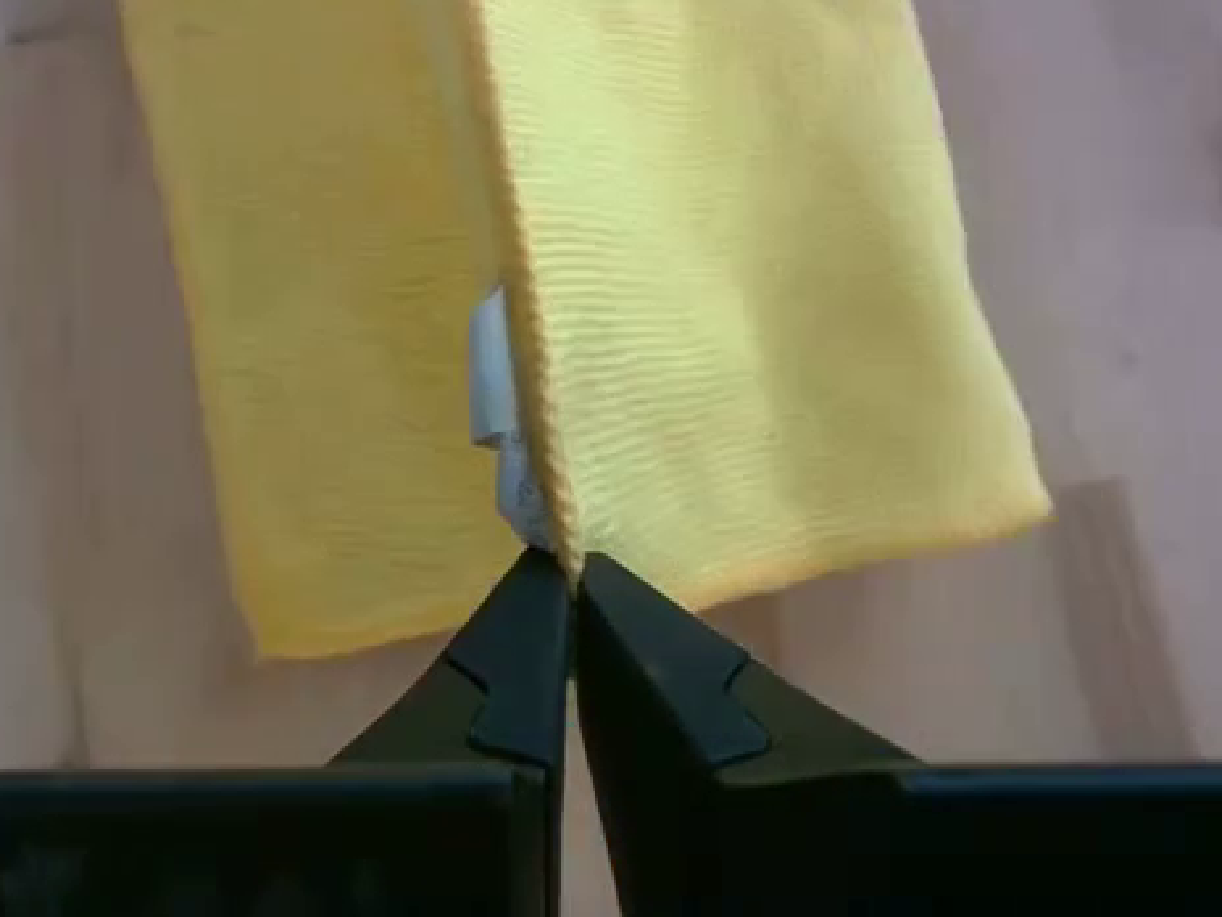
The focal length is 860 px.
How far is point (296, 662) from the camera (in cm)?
17.3
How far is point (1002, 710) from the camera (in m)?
0.170
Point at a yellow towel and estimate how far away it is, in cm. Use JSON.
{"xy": [870, 438], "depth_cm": 14.7}
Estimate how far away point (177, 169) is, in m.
0.178
